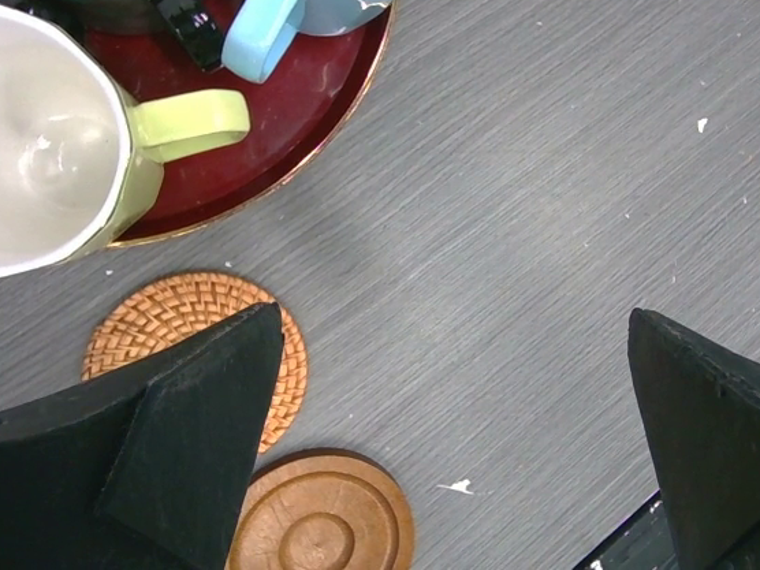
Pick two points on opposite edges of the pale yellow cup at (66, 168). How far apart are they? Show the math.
Physical size ≈ 7.0 cm
Opposite edges: (66, 36), (66, 259)
Size in pixels = 259 - 36 = 223 px
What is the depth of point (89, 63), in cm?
18.3
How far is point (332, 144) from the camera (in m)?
0.322
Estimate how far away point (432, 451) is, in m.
0.352
